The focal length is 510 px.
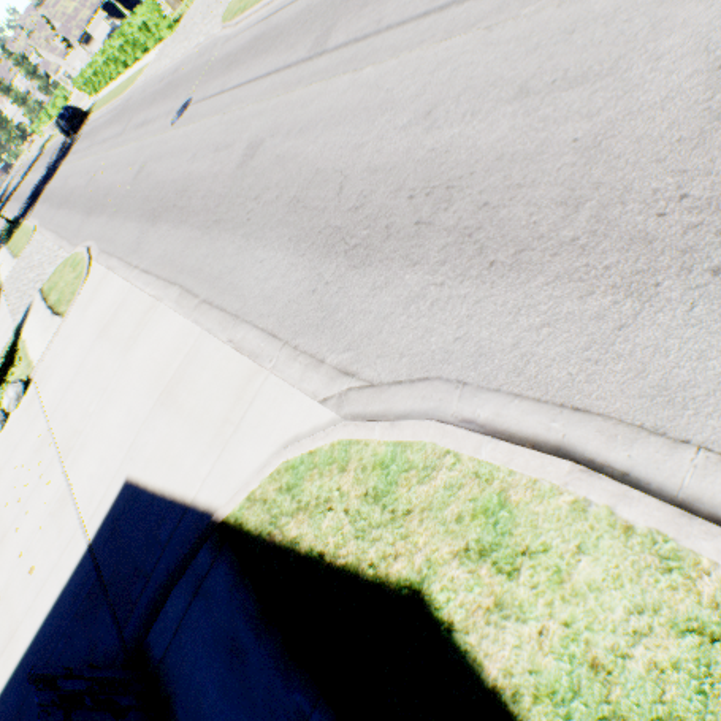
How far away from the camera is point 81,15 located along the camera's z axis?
5409 centimetres

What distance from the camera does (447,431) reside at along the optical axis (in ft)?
12.3

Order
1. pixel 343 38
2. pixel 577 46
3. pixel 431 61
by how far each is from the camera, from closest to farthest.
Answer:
1. pixel 577 46
2. pixel 431 61
3. pixel 343 38

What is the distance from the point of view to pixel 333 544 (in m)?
3.99

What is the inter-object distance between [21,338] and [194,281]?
34.2 ft

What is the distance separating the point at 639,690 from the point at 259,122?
33.7ft

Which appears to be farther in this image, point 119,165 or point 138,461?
point 119,165

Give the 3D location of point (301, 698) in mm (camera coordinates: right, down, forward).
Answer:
(-409, 2275, 3611)

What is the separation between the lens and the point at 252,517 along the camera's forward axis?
472 centimetres

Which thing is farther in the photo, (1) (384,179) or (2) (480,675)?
(1) (384,179)

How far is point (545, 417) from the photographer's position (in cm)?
342

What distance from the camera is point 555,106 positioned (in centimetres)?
455

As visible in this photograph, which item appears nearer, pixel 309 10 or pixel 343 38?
pixel 343 38

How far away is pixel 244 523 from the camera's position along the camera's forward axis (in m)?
4.76

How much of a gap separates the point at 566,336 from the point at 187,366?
5.22 meters

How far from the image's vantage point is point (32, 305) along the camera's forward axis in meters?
16.6

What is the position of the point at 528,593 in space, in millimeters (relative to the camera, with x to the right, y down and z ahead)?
(923, 1277, 2949)

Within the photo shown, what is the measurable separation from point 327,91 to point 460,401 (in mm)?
6673

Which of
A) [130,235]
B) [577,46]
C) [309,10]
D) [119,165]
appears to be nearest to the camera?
[577,46]

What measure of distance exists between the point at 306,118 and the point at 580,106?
17.2 feet

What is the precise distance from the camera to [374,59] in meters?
7.56

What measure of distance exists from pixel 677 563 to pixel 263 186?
7.53 meters

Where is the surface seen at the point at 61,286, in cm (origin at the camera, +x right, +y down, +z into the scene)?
(-912, -230, 1495)
